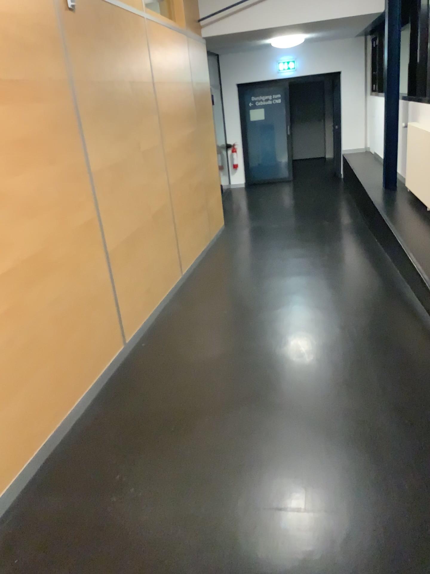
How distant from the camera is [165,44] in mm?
4617

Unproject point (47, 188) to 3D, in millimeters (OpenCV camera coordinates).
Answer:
(-795, -439, 2287)

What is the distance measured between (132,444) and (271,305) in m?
1.91

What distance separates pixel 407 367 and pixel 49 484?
6.33 feet

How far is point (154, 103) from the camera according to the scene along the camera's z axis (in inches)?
161

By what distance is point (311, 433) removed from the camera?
2.20m

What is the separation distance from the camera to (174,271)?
4598 mm

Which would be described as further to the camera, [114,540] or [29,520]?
[29,520]

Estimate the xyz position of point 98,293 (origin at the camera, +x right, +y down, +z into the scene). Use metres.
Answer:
(-0.68, 0.08, 2.85)

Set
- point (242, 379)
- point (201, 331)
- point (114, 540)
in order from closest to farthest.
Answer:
point (114, 540)
point (242, 379)
point (201, 331)

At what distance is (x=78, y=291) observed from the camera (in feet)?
8.44

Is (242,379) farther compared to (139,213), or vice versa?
(139,213)

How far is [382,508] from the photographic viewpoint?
5.67 feet

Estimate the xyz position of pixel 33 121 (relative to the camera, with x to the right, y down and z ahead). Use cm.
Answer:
(-82, -73, 219)

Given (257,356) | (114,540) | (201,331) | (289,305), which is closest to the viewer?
(114,540)

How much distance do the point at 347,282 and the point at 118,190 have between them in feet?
7.06

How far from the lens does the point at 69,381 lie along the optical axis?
2463mm

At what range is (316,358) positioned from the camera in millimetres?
2902

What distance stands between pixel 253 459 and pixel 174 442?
0.39 m

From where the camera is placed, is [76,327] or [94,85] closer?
[76,327]

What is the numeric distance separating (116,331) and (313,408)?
1.38 metres

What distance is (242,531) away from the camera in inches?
66.5

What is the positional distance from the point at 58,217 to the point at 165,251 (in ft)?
6.36
